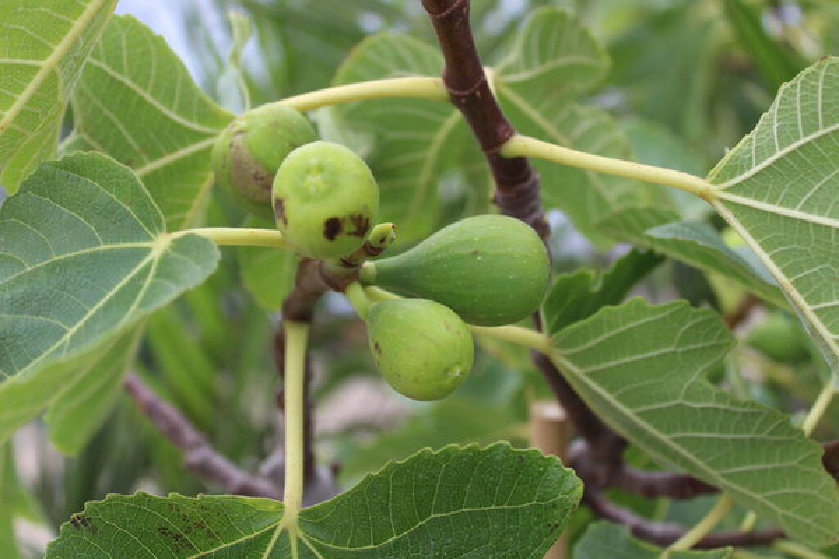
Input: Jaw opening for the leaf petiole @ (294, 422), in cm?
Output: roughly 0.6 centimetres
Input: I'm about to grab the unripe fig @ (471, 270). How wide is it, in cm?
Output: roughly 3.4 centimetres
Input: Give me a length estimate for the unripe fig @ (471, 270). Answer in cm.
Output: roughly 6.0 centimetres
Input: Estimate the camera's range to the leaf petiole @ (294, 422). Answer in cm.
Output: roughly 47.1 centimetres
